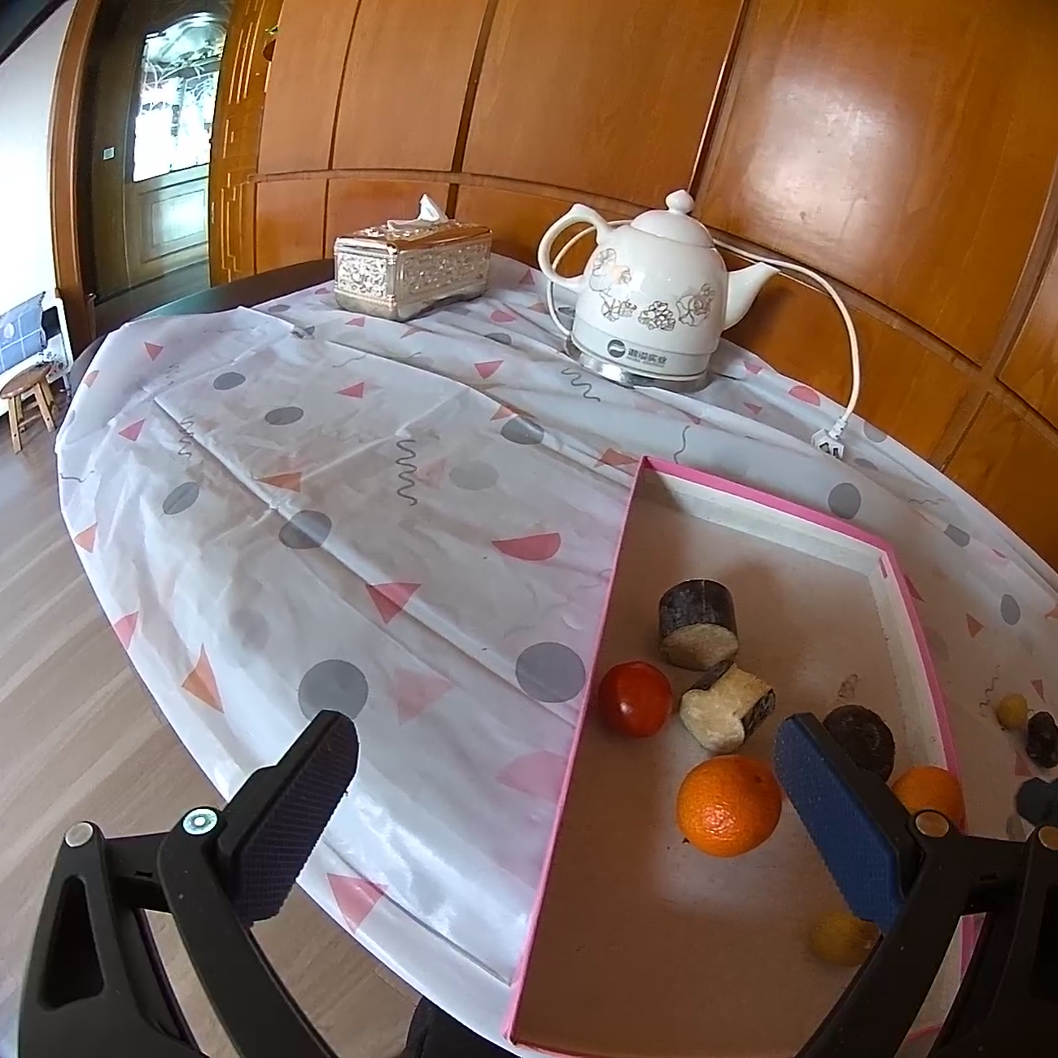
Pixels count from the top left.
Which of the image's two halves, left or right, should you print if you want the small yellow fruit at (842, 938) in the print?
right
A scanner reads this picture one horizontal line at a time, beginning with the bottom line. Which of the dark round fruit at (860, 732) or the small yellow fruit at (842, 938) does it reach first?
the small yellow fruit
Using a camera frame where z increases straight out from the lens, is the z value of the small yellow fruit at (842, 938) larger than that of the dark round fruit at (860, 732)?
no
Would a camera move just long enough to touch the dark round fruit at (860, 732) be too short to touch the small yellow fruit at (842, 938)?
no
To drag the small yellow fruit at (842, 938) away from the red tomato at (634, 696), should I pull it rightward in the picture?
yes
